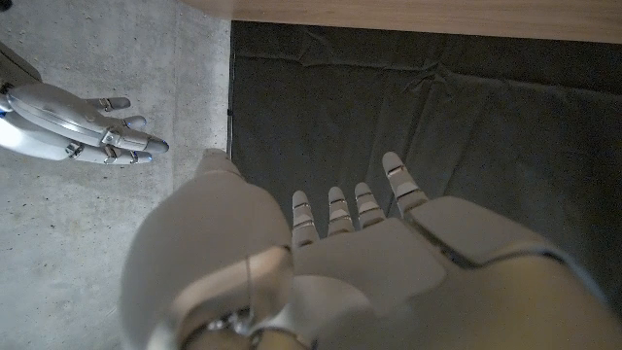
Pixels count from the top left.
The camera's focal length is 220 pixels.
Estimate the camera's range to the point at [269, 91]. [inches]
31.8 inches.
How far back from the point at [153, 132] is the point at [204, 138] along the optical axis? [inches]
6.7 inches.
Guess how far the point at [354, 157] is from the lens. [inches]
25.0 inches.
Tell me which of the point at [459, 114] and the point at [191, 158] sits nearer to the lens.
The point at [459, 114].
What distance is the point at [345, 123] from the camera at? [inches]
25.1 inches.
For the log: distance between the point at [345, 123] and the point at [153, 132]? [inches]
28.1 inches.
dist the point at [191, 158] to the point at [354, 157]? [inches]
29.0 inches.
